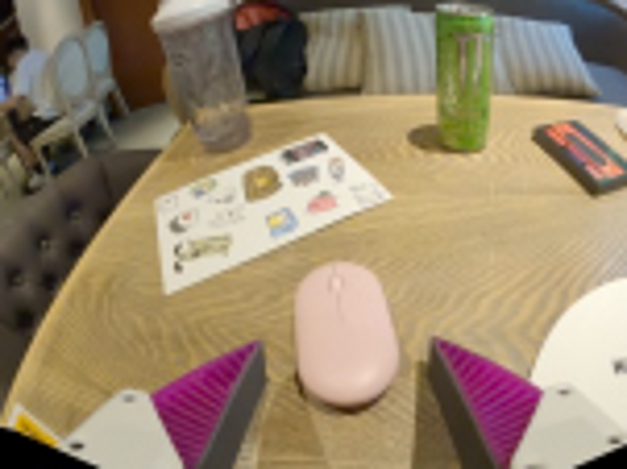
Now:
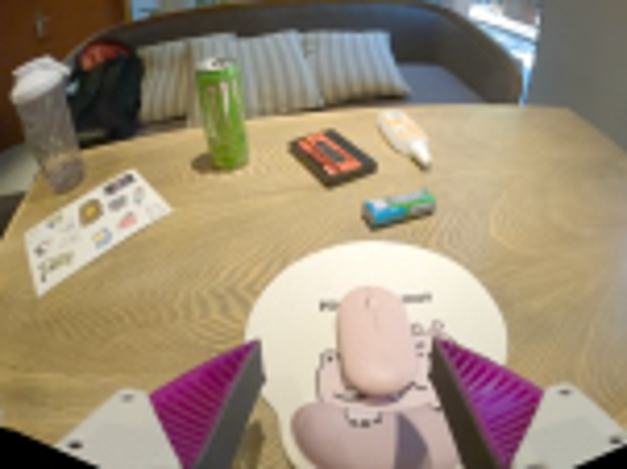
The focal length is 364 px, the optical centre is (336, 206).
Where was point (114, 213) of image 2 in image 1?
[299, 189]
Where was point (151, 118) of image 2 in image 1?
[318, 86]
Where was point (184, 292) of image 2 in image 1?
[425, 328]
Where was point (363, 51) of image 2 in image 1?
[549, 42]
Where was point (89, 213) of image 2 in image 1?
[259, 184]
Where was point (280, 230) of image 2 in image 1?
[551, 247]
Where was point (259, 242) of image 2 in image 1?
[527, 262]
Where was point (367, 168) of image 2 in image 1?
out of view
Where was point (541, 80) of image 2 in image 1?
out of view
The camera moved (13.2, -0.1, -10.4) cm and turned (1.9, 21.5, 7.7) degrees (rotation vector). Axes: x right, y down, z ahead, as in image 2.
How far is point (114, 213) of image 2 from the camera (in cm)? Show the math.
In image 1: (299, 189)
Lens distortion: too large to triangulate
Depth ≈ 41.9 cm
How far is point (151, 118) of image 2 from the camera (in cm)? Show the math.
In image 1: (318, 86)
Lens distortion: too large to triangulate
Depth ≈ 115.3 cm
